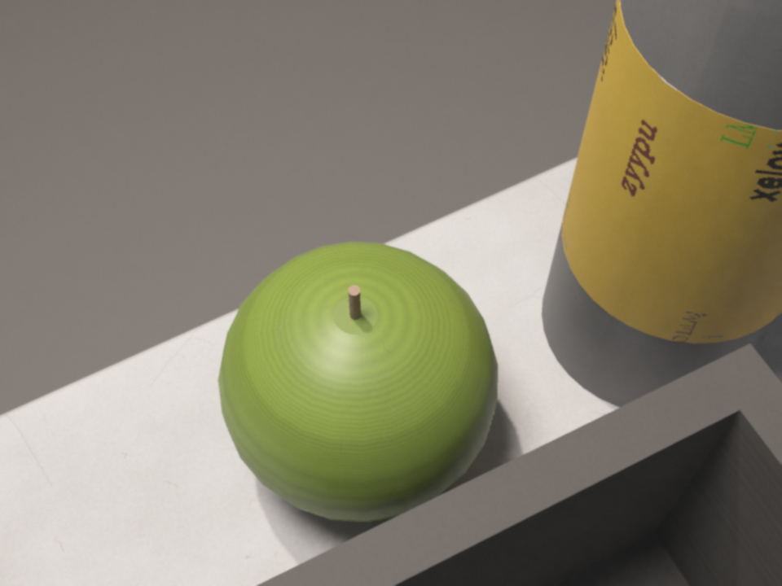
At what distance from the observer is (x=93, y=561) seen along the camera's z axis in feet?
0.82

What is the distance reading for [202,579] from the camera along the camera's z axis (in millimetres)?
247

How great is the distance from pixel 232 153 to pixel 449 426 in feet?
3.75

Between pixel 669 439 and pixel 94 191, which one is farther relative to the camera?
pixel 94 191

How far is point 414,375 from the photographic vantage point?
212 millimetres

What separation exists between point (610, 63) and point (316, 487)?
108mm

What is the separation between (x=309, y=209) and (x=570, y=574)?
1052mm

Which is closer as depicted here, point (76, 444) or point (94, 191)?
point (76, 444)

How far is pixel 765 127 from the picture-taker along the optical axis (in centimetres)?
17.3

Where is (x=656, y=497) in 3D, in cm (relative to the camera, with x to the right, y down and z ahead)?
(5.8, 4.5, 21.8)

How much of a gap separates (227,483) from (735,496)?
12.6 cm

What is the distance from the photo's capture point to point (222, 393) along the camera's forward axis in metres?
0.23

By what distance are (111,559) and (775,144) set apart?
18.2cm

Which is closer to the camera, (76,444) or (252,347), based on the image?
(252,347)

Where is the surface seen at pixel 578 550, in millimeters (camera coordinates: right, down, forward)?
(42, 58, 223)

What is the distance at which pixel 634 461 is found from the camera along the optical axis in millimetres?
183

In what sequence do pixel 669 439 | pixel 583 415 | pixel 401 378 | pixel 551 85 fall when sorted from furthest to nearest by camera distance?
1. pixel 551 85
2. pixel 583 415
3. pixel 401 378
4. pixel 669 439

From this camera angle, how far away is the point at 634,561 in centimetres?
24.6

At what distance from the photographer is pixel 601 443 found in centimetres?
18.5

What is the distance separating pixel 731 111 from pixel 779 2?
2.4 centimetres

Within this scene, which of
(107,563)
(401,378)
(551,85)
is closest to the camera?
(401,378)

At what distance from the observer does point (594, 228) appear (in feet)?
0.74

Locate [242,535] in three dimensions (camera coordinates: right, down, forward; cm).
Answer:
(-3.8, 6.2, 25.3)
